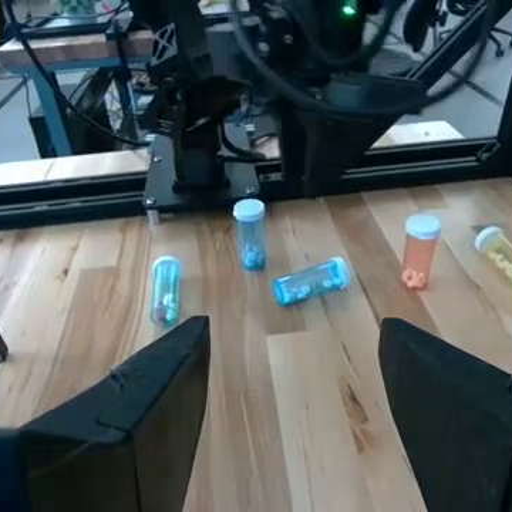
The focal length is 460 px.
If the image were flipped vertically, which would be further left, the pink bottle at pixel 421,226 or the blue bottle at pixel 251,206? The blue bottle.
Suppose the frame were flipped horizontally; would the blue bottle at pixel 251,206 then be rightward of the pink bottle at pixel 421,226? Yes.
